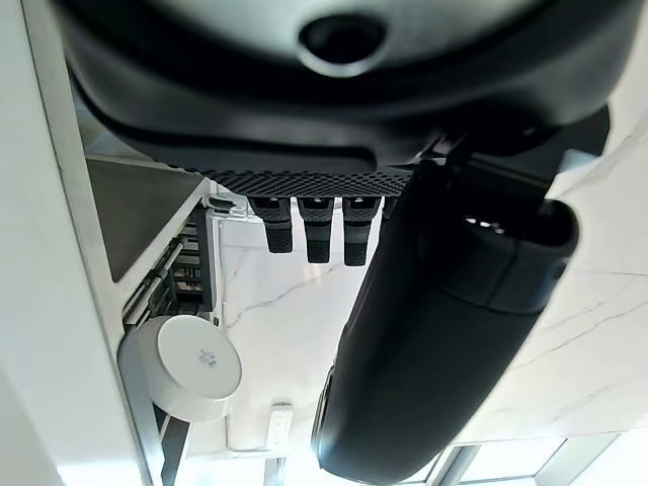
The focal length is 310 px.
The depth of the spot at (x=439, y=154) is 61 millimetres.
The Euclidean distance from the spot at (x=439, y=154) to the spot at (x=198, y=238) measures 550 millimetres.
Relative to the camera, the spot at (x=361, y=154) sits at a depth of 62 millimetres.
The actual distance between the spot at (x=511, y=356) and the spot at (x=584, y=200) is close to 888 millimetres.
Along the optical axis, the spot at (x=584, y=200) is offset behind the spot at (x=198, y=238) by 197 millimetres.
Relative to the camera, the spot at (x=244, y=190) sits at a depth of 91 millimetres.
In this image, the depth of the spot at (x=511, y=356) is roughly 65 millimetres.
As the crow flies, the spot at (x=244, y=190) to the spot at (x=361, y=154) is 44 millimetres.
